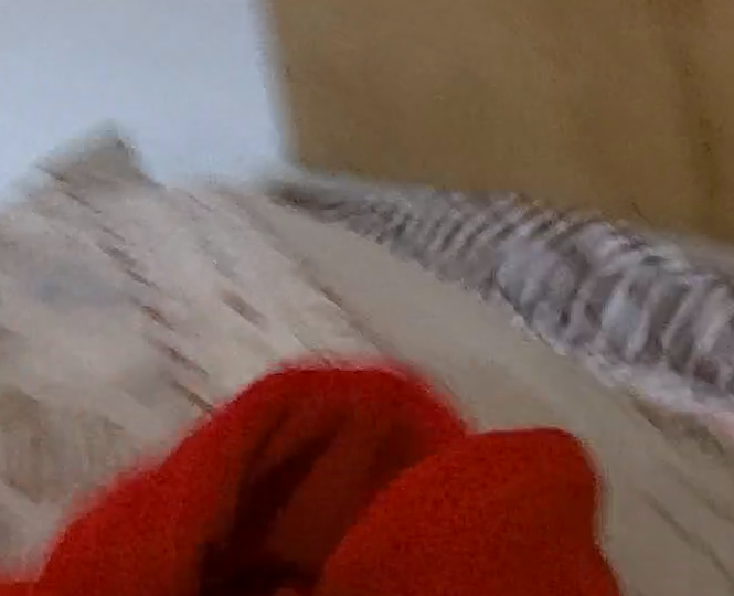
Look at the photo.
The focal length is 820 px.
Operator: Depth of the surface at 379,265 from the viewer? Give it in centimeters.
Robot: The depth is 61.4 centimeters.
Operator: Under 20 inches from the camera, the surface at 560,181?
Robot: No
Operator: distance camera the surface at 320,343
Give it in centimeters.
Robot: Looks like 50.5 centimeters.
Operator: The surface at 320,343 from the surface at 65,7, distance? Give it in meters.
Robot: Just about 1.104 meters.
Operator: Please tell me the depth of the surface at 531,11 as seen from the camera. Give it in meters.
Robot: Somewhere near 0.937 meters.
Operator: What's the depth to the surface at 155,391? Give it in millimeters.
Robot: The surface at 155,391 sits about 501 millimeters away.
